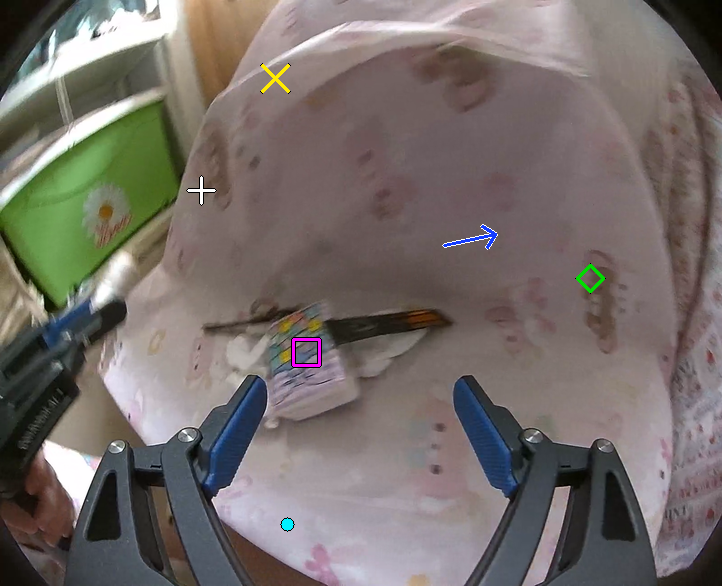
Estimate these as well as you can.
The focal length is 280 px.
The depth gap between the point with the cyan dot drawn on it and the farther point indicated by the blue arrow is 4.9 cm.
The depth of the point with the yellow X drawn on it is 13.3 cm.
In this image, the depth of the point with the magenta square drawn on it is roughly 16.8 cm.
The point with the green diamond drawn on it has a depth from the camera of 17.1 cm.
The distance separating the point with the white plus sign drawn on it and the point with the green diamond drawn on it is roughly 38.5 cm.
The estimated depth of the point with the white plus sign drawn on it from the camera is 24.6 cm.
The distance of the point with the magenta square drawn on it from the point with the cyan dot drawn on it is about 11.1 cm.
